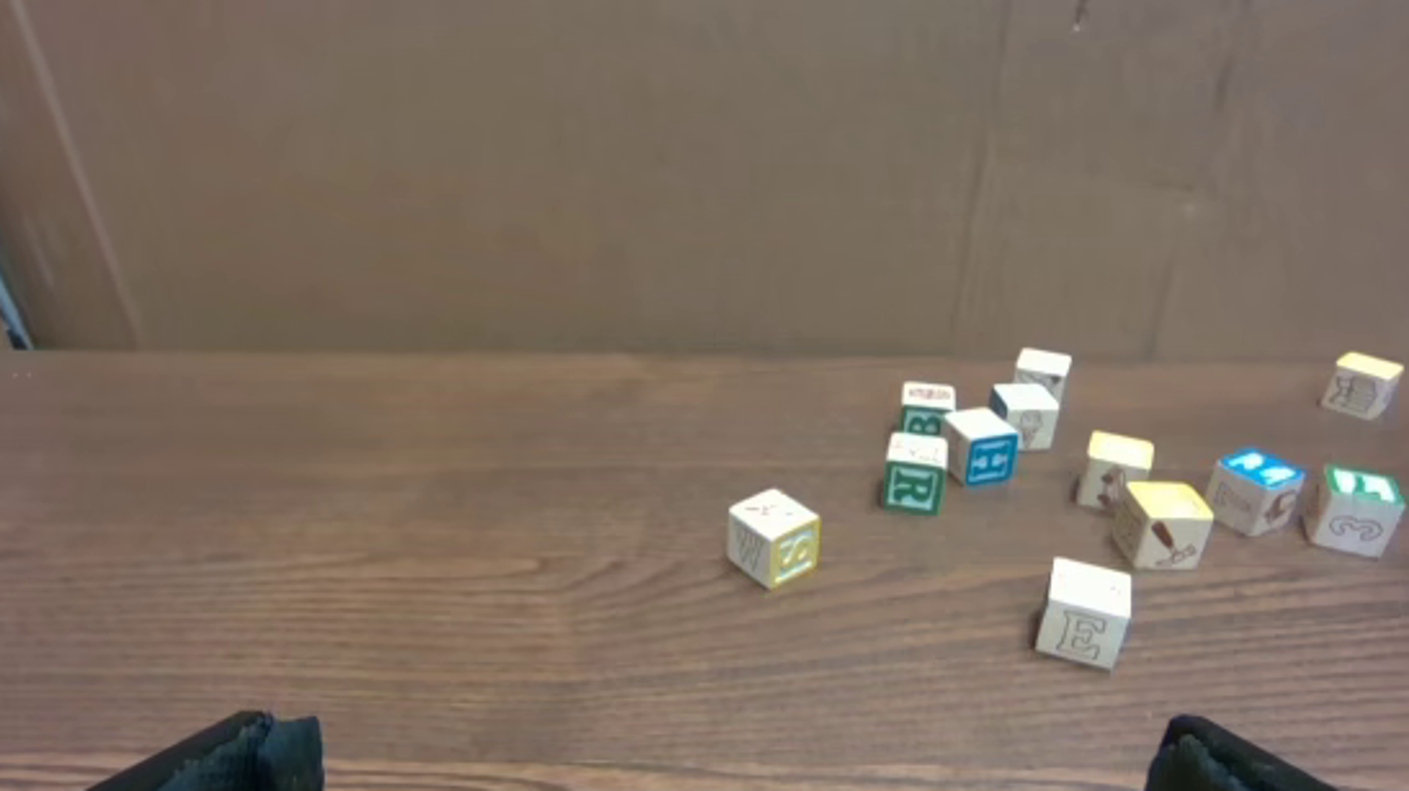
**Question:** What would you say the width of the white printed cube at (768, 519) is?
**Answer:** About 42 mm

